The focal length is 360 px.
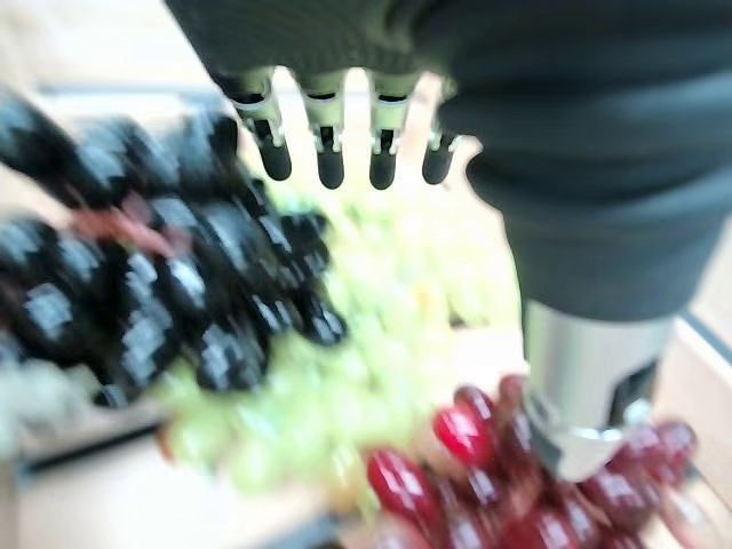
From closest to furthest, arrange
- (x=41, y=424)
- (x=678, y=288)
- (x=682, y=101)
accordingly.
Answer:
(x=682, y=101)
(x=678, y=288)
(x=41, y=424)

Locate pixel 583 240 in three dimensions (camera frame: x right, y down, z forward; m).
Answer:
(0.035, -0.009, 0.059)

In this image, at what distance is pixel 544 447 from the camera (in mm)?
106

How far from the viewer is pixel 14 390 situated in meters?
0.136

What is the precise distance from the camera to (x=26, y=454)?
0.613 ft

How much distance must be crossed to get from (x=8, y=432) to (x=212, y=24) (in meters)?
0.169

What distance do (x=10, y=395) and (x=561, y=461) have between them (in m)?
0.196

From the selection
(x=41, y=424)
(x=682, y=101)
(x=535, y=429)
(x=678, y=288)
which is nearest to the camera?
(x=682, y=101)

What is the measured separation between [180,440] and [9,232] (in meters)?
0.111

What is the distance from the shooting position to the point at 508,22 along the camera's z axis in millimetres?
44

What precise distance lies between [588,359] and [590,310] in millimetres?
15

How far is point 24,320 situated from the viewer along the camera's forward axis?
0.134m

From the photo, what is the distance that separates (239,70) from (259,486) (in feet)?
0.556

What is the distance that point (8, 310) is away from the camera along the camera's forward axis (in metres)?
0.134

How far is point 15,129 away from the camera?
13.8 centimetres

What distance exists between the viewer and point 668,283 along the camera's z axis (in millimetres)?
62

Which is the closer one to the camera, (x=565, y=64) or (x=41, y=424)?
(x=565, y=64)

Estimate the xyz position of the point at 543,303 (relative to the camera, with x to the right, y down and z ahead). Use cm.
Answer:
(3.6, 0.2, 7.6)

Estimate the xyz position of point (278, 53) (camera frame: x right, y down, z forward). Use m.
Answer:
(-0.018, -0.047, 0.070)

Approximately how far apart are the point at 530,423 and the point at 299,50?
11.1cm

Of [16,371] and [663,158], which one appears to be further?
[16,371]

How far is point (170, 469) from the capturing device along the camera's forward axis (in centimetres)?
19.5

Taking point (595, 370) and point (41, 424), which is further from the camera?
point (41, 424)
